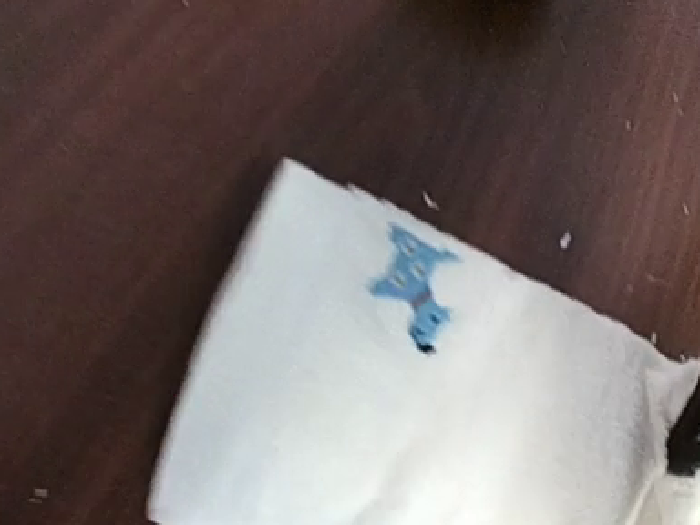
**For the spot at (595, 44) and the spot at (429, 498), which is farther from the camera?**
the spot at (595, 44)

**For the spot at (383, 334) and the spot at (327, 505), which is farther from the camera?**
the spot at (383, 334)

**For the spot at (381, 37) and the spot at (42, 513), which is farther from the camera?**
the spot at (381, 37)

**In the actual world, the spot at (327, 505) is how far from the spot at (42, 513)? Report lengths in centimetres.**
10 cm

